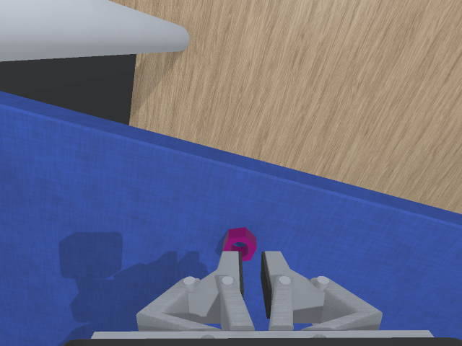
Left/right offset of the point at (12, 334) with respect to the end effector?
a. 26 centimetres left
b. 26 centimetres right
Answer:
a.
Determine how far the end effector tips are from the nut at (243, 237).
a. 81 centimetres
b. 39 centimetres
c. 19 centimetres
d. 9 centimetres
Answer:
d.
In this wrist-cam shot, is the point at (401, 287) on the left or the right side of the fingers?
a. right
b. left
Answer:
a.
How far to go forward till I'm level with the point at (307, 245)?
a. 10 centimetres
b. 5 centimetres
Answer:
a.
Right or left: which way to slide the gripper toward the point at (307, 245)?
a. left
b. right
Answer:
b.
